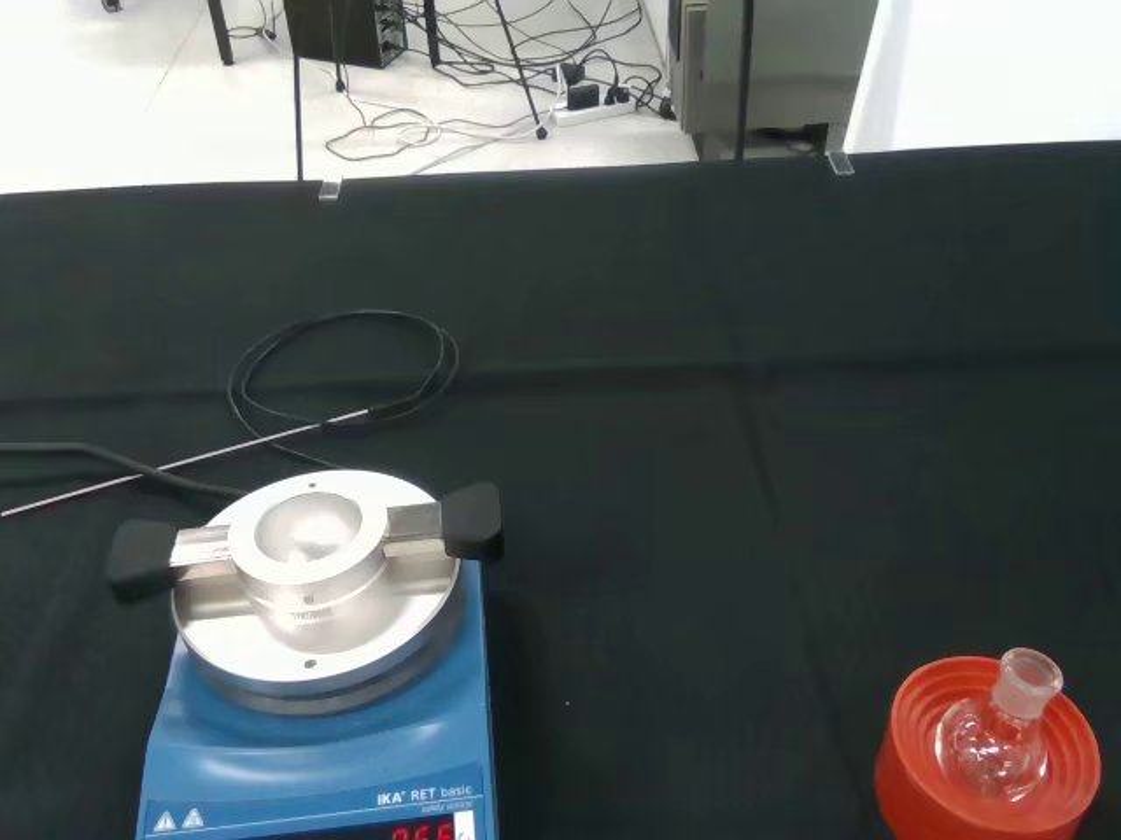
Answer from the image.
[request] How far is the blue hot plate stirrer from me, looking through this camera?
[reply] 49.6 centimetres
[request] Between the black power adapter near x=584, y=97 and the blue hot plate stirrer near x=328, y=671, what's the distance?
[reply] 264.9 centimetres
